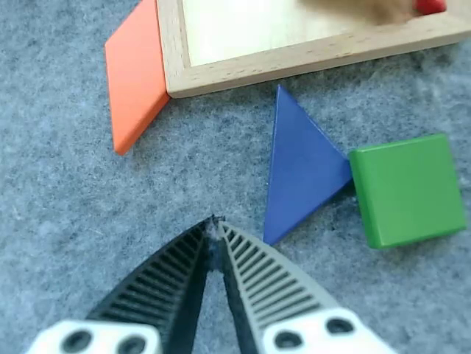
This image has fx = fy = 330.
would the green square @ [408, 187] be more than 1 centimetre across

yes

At what distance from the camera does the wooden tray @ [294, 66] appear? (in centimeters)

roughly 13.3 centimetres

how far away is the green square @ [408, 187] from the camera in this shot
(in centimeters)

roughly 11.3 centimetres

How far into the scene is the bench @ [66, 214], counting from the camera? (in centimeters)

roughly 15.3 centimetres

Tell me how far into the scene the blue triangle @ [302, 173] sits, measured from the camera. (in centimeters)

roughly 12.5 centimetres

Roughly how far is the bench @ [66, 214] from the wooden tray @ [294, 66] in the actual scene? (in centimeters)

roughly 11.9 centimetres

